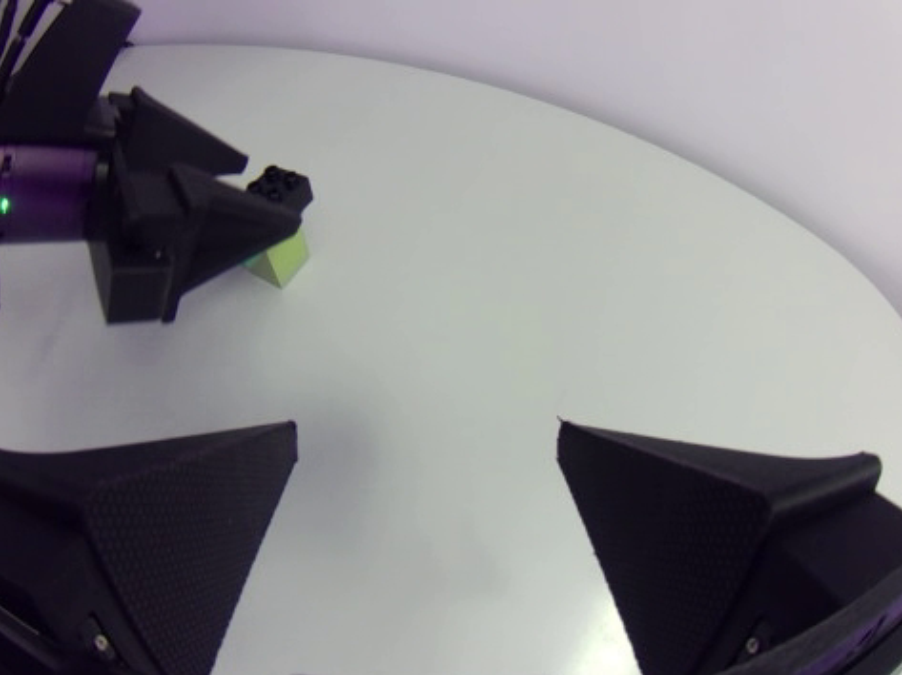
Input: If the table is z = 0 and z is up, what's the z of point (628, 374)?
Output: 0 mm
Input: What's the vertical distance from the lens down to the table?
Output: 224 mm
